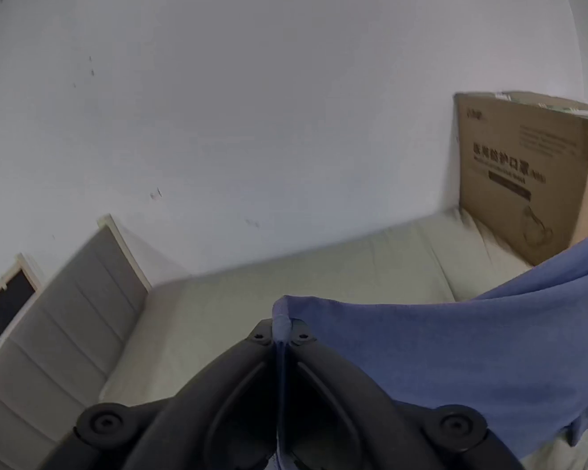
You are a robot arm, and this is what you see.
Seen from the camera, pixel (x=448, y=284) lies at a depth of 674 millimetres.
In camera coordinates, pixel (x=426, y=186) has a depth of 951 millimetres.
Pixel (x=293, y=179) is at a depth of 892 millimetres.
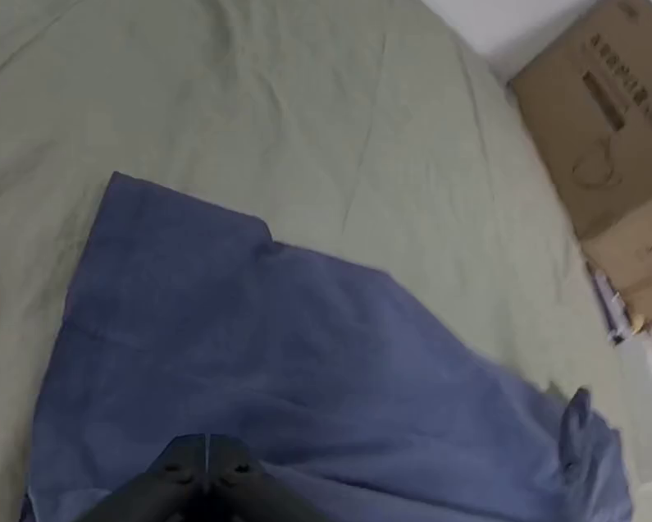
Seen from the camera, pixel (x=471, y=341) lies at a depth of 395 millimetres.
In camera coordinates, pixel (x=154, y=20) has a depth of 300 millimetres.
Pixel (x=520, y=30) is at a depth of 1142 millimetres.
